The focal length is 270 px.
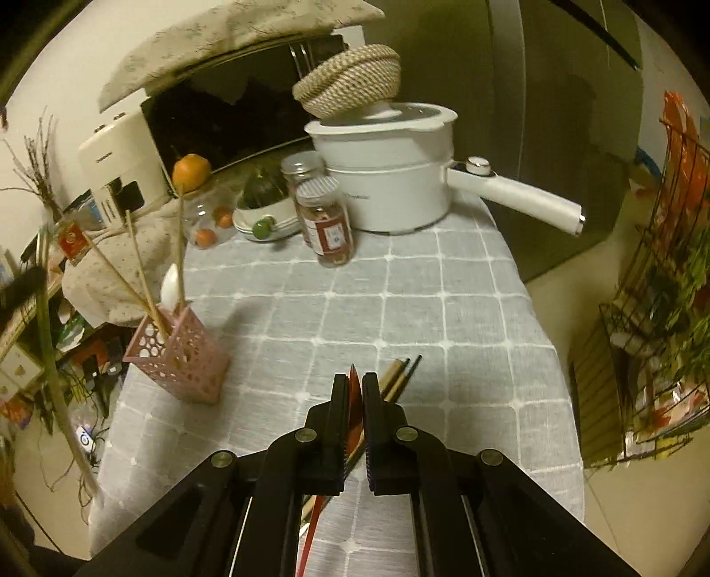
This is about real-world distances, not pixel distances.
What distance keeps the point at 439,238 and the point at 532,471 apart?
1.101 ft

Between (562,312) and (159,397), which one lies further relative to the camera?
(562,312)

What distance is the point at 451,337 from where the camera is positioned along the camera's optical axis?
28.6cm

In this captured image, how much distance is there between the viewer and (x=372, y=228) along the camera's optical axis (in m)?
0.405

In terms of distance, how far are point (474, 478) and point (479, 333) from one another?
24.0 cm

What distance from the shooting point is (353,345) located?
0.988 feet

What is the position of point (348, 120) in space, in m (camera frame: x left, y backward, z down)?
(0.014, -0.331, -0.283)

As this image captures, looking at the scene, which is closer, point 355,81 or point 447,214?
point 355,81

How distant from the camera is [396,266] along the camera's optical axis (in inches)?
14.50

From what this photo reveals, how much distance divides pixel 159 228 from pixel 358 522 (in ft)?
2.231

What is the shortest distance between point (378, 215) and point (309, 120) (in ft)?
1.038

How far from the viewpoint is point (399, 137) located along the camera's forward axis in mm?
283

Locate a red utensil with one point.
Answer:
(353,391)

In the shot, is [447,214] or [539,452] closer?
[539,452]

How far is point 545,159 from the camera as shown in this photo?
0.378 metres

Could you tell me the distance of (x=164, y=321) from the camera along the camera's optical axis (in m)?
0.258

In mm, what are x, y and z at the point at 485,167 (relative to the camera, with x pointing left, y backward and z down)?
(-171, -299, -194)

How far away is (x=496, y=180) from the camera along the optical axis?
0.298 metres

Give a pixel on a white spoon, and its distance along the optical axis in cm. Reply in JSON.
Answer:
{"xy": [171, 284], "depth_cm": 22.7}
